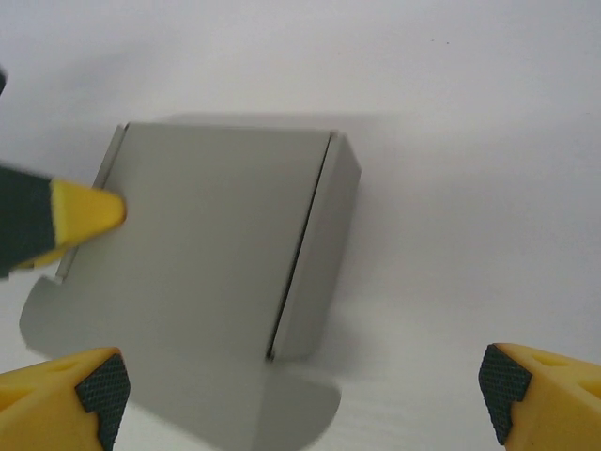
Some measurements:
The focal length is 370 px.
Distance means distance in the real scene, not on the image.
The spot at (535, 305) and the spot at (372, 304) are 2.9 inches apart.
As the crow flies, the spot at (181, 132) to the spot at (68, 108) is 7.6 inches.
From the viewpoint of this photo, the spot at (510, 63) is 8.0 inches away.
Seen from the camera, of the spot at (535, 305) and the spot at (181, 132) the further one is the spot at (181, 132).
